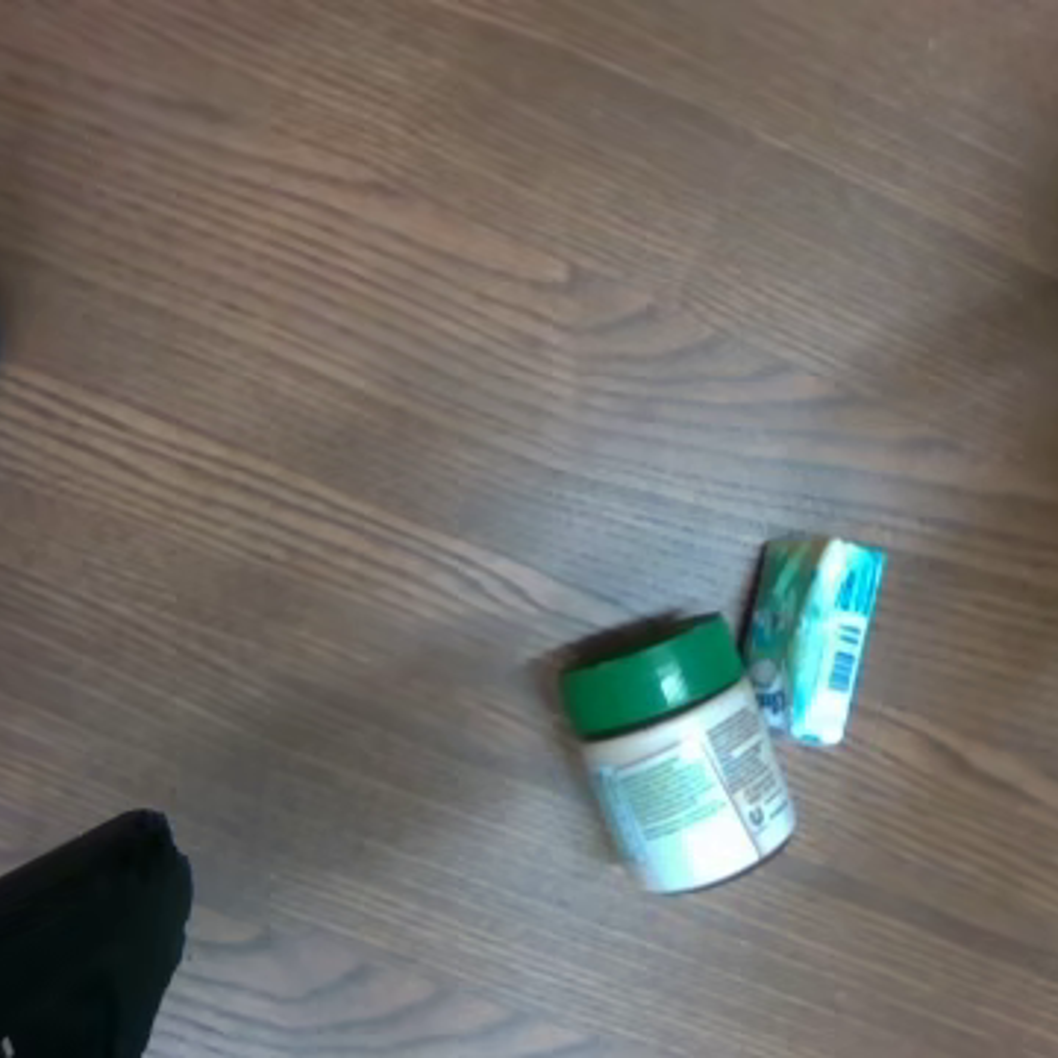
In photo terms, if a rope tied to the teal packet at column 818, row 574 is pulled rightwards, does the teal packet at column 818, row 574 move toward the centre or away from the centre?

Away from the centre

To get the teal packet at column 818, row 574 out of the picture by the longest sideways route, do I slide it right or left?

Left

